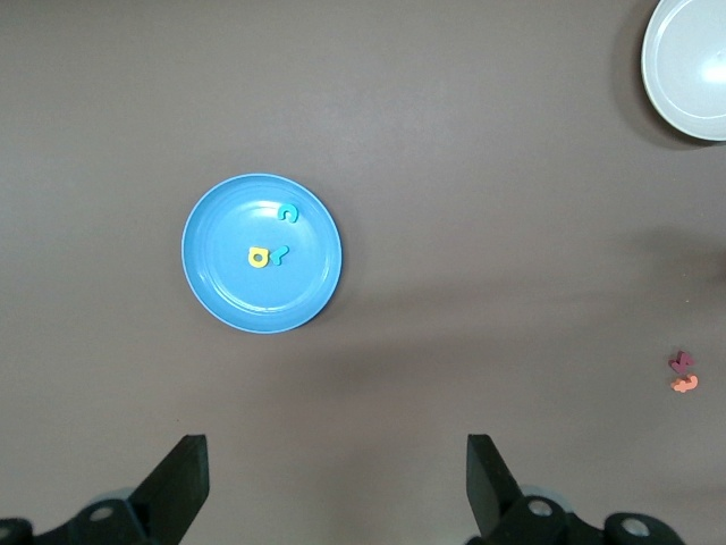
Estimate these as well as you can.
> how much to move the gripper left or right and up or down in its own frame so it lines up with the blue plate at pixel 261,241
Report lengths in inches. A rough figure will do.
Move the gripper 5 in left and 3 in up.
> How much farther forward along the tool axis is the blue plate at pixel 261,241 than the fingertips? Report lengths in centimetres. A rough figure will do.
About 40 cm, forward only.
